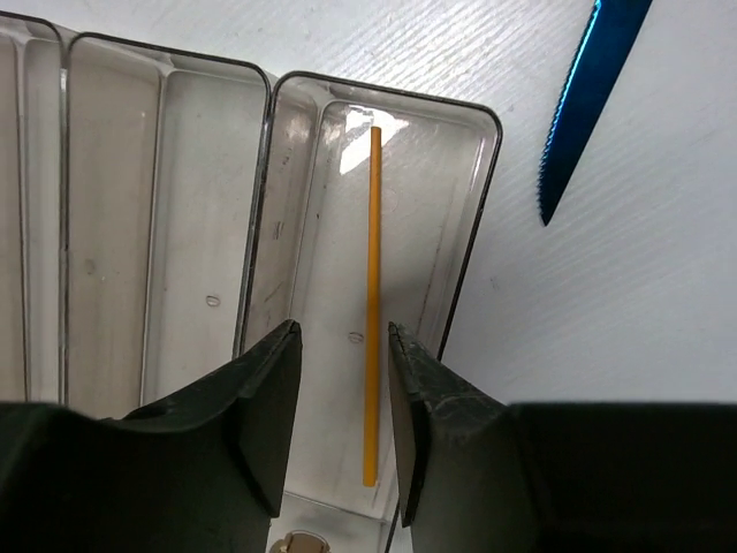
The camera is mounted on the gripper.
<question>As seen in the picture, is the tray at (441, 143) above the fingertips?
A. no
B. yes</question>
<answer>B</answer>
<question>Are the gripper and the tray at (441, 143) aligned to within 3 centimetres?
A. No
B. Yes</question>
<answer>A</answer>
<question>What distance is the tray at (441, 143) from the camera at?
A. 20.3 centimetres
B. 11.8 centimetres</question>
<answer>A</answer>
